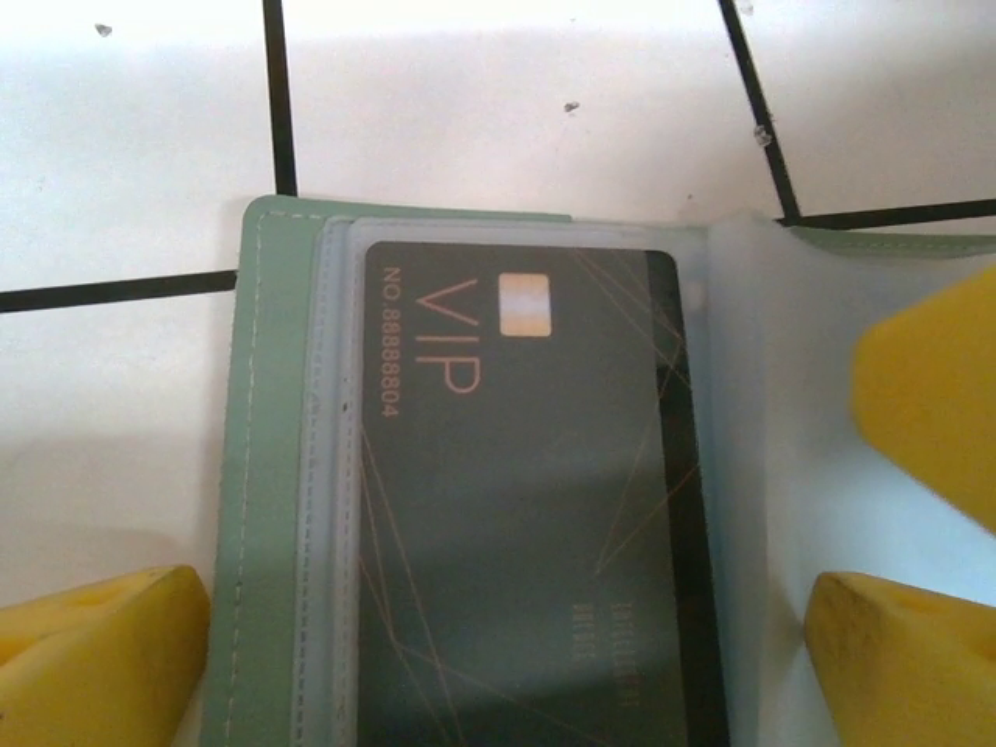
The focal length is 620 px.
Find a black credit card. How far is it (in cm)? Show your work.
Location: (537, 613)
Opposite edges: (363, 494), (701, 494)
Size in the image = 701 − 363 = 338 px
Real size ≈ 5.3 cm
Distance from the camera = focal length × real size / size in the image = 620 × 5.3 / 338 = 9.7 cm
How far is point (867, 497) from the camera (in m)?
0.103
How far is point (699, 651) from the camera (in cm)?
9.3
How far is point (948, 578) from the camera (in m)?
0.101
